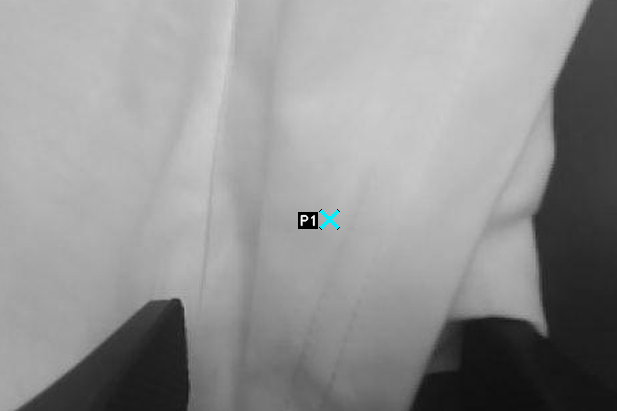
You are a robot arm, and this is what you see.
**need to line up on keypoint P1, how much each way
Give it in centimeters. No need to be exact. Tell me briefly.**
0cm right and 3cm up, roughly.

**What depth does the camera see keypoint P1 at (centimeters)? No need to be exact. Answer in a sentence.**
I'd say 11cm.

